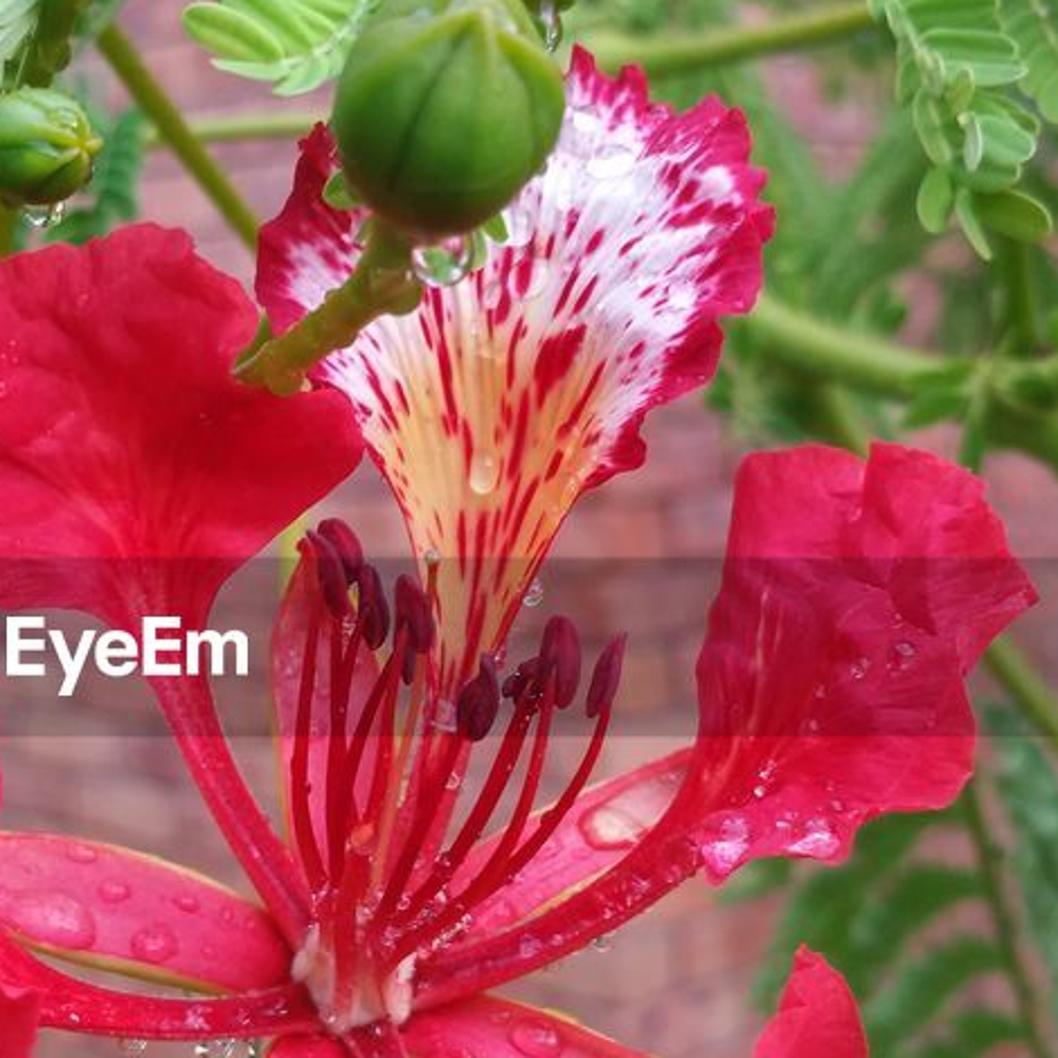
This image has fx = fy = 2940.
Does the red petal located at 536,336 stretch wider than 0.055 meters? no
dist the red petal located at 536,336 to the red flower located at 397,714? about 0.034 meters
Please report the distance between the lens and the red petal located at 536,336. about 0.238 meters
